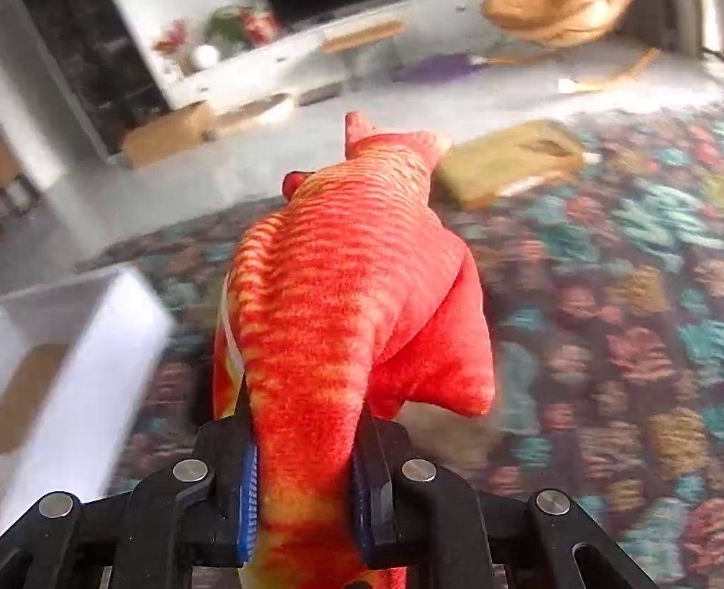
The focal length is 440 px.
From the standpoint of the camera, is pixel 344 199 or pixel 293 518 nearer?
pixel 293 518

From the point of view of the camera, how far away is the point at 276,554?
0.271 ft

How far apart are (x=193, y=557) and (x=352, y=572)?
0.115ft

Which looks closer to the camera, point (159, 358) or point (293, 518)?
point (293, 518)

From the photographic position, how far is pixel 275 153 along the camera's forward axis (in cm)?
218.4

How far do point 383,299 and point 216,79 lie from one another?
311.6 cm

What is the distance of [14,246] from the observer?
2690mm

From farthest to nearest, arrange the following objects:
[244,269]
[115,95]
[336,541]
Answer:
[115,95]
[244,269]
[336,541]

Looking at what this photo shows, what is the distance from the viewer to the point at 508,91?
1875 mm

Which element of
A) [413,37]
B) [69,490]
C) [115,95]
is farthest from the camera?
[115,95]

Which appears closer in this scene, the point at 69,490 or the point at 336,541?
the point at 336,541

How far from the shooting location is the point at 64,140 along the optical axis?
10.646 ft

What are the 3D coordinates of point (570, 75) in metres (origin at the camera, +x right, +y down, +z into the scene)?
(1.049, -1.020, 1.810)

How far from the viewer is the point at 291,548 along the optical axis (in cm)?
8.2

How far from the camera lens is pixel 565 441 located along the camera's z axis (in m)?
0.317

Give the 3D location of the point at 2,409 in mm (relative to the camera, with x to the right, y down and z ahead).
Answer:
(-538, 188, 502)

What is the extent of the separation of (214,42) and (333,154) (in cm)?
149.2

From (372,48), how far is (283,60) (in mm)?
587

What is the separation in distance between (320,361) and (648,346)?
1.214ft

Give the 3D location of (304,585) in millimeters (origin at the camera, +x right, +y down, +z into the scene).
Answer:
(-10, 62, 81)

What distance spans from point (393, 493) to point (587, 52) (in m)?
2.610

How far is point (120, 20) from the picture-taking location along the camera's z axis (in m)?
2.349

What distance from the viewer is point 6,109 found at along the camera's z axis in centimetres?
286.9
